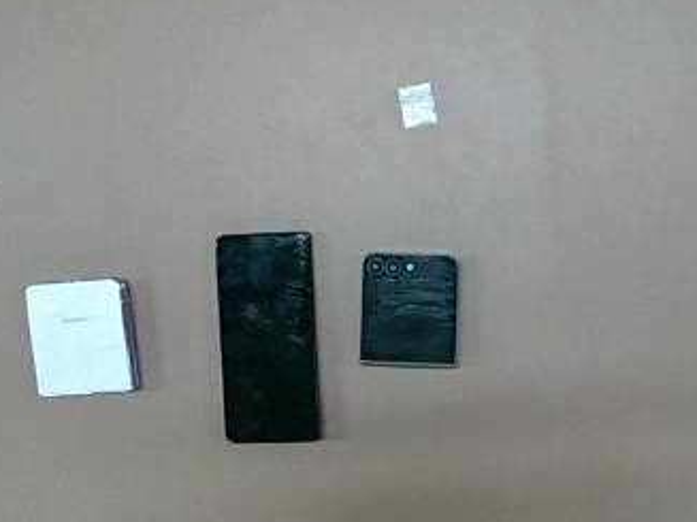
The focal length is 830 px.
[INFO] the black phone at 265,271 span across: 71mm
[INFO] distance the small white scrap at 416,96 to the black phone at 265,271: 170mm
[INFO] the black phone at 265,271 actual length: 157mm
